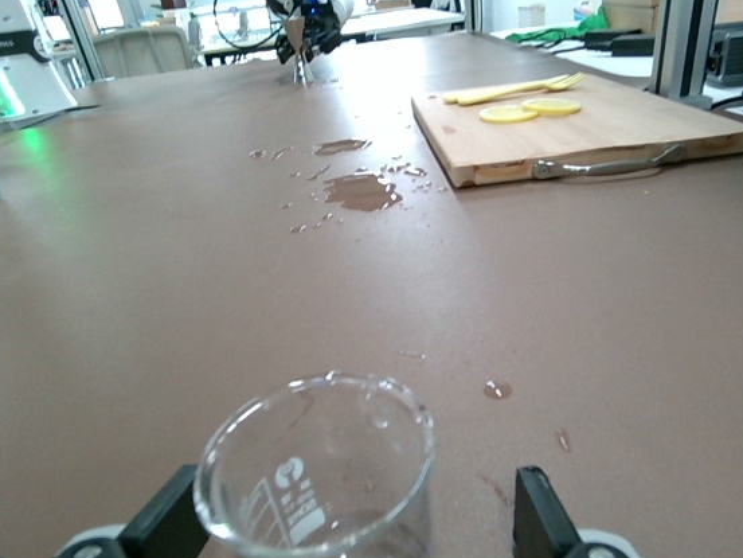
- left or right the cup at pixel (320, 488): left
